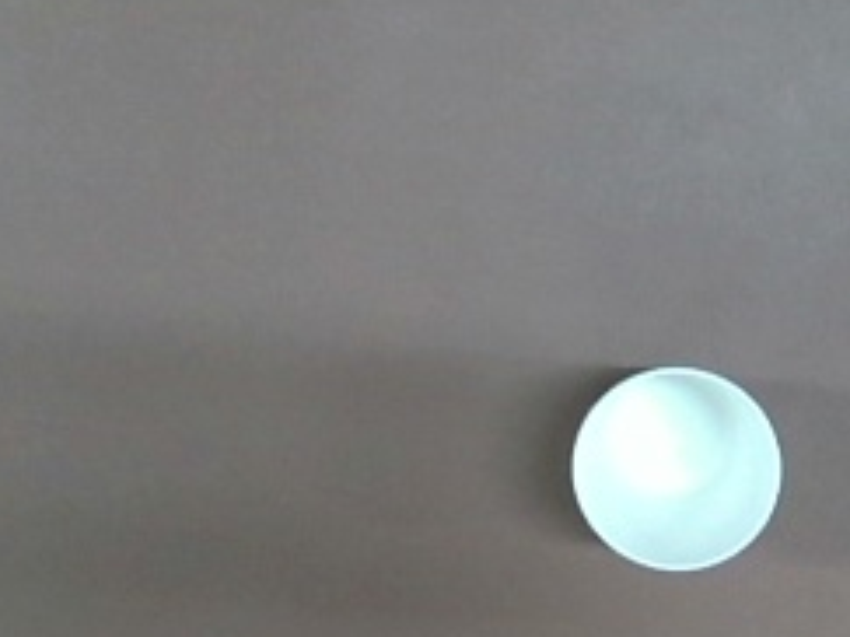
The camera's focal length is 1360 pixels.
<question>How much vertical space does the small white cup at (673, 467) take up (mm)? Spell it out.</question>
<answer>Sixty-five millimetres</answer>
